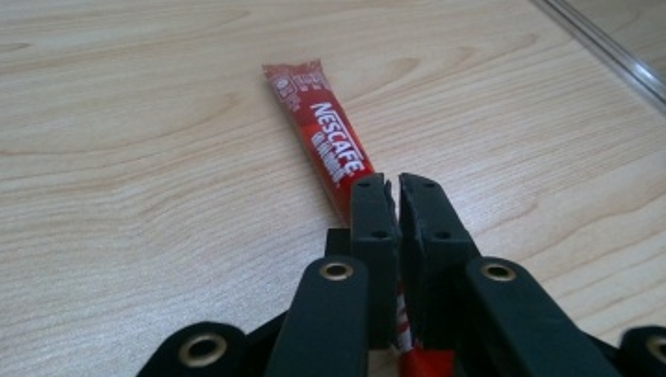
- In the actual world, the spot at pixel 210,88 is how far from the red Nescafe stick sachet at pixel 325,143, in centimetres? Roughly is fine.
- 7 centimeters
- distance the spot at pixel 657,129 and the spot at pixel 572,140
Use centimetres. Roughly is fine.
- 5 centimeters
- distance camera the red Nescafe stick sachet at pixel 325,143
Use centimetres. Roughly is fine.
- 14 centimeters
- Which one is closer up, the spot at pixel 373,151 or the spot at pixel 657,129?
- the spot at pixel 373,151
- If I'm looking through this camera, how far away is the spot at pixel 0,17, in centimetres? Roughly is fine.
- 19 centimeters
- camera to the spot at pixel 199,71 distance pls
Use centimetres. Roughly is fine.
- 18 centimeters
